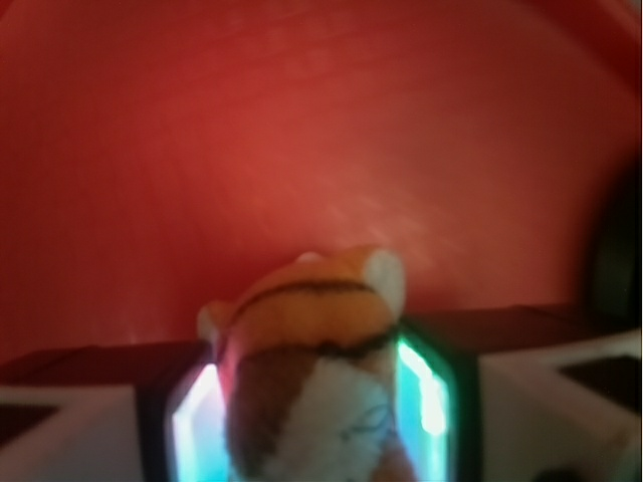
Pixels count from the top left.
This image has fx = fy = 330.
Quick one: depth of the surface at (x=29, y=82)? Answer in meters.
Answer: Roughly 0.076 m.
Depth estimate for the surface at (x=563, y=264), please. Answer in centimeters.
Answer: Roughly 7.7 cm.
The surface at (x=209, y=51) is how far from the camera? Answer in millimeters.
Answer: Roughly 76 mm.
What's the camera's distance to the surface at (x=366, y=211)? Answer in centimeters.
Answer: Roughly 7.7 cm.
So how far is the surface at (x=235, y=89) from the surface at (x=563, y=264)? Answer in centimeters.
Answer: Roughly 8.9 cm.
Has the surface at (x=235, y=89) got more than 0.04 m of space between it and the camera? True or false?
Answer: True.
